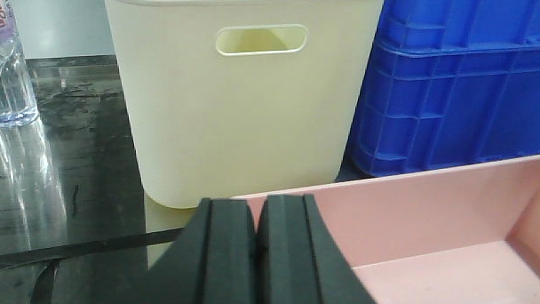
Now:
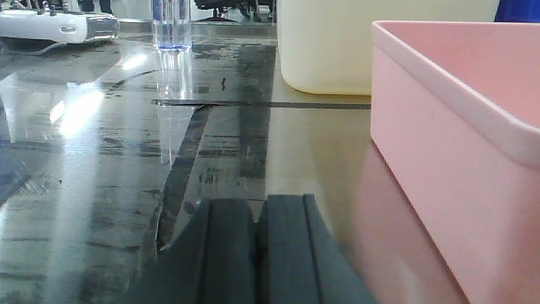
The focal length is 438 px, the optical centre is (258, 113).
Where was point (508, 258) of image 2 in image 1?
out of view
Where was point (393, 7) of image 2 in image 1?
[249, 134]
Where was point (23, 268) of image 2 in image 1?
out of view
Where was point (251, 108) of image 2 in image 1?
[106, 258]
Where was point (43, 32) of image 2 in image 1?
out of view
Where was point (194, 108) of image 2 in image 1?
[36, 274]
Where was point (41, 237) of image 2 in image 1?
out of view
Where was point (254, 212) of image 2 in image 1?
out of view
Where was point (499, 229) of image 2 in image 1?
out of view
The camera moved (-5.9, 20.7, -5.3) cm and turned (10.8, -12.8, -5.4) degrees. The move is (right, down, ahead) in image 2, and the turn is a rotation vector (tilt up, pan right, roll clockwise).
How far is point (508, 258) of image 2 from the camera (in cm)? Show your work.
Match in image 1: out of view, so can't triangulate
Depth ≈ 17.6 cm
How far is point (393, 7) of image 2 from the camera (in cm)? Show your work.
Match in image 1: (249, 134)
Lens distortion: small
Corrected for the turn = (249, 134) rotated by (-10.8, 12.8, 5.4) degrees = (343, 224)
Shift in y = 224 − 7 = 217 px
Pixels from centre = 224 − 113 = 111 px
Depth = (focal length × move down − pixels from centre × move ahead) ÷ shift = (438 × 20.7 − 111 × (-5.3)) ÷ 217 = (9066.6 − (-588.3)) ÷ 217 = 9654.9 ÷ 217 = 44.5 cm
